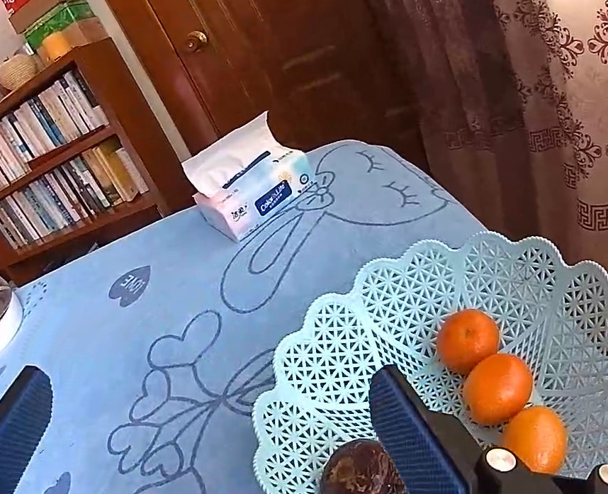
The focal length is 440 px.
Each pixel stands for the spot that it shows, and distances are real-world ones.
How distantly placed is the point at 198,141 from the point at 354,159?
1.02 metres

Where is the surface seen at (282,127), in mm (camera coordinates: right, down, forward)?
(-63, -395, 1409)

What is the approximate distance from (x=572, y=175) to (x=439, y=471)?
2.428ft

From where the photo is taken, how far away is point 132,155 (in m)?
1.24

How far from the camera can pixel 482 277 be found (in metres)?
0.28

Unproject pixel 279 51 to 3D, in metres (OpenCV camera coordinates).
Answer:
(-0.054, -0.612, 1.277)

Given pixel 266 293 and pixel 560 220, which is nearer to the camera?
pixel 266 293

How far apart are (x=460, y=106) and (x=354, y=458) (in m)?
0.92

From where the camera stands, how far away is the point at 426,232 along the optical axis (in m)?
0.38

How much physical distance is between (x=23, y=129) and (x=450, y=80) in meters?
1.32

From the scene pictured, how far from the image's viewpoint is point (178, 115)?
1392 millimetres

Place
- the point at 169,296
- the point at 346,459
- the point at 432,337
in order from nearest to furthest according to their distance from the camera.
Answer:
the point at 346,459 → the point at 432,337 → the point at 169,296

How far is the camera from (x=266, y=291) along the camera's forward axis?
1.307 ft

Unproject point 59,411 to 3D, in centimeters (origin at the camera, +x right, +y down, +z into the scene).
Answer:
(-23.0, 16.2, 35.1)

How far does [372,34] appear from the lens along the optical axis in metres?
1.23

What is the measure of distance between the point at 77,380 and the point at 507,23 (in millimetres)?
957

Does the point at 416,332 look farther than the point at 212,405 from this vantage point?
No

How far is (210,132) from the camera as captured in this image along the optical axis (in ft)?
4.68

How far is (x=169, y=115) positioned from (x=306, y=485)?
1.39 meters

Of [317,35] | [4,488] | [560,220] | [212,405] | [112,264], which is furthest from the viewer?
[317,35]

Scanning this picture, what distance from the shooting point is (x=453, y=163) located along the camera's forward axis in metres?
1.04

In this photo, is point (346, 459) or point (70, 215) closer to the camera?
point (346, 459)

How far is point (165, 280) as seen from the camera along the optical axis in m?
0.48
